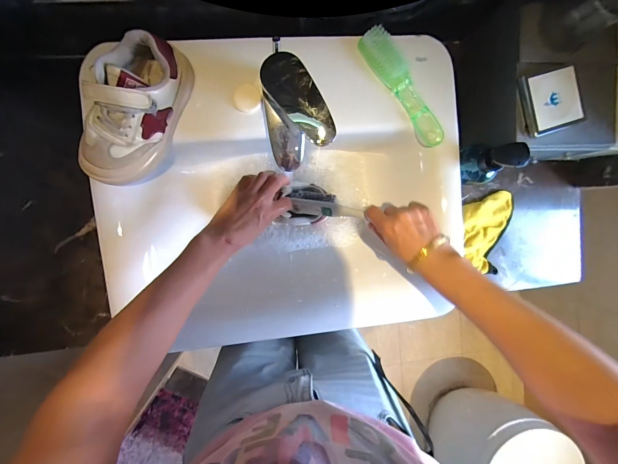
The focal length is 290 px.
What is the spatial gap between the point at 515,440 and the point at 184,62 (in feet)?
4.007

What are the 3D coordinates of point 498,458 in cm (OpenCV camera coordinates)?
(57.2, 68.3, 86.2)

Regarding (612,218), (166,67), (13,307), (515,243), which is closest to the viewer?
(166,67)

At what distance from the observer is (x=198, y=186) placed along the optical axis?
0.500 metres

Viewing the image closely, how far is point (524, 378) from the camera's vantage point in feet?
0.905

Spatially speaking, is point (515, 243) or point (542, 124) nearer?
point (542, 124)

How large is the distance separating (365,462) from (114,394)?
0.211 m

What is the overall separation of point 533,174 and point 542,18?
0.908 feet

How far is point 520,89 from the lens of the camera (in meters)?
0.415

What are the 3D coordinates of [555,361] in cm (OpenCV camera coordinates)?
(22.4, 11.7, 26.0)

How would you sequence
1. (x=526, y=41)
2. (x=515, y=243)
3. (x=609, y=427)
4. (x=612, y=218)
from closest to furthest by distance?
(x=609, y=427)
(x=526, y=41)
(x=515, y=243)
(x=612, y=218)

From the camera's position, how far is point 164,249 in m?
0.486

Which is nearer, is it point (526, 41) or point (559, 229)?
point (526, 41)

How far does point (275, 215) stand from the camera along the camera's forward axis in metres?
0.394

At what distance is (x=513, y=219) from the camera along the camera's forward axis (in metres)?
0.582

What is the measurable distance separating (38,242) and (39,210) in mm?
57

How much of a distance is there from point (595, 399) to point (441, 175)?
32.6cm

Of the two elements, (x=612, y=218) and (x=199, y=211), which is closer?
(x=199, y=211)

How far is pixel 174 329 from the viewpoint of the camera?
0.307 m

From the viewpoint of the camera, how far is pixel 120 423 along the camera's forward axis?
238 millimetres

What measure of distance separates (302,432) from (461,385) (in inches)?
52.62

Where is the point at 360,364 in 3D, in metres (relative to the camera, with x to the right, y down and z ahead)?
(0.085, 0.217, 0.471)

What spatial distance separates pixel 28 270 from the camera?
0.498 m
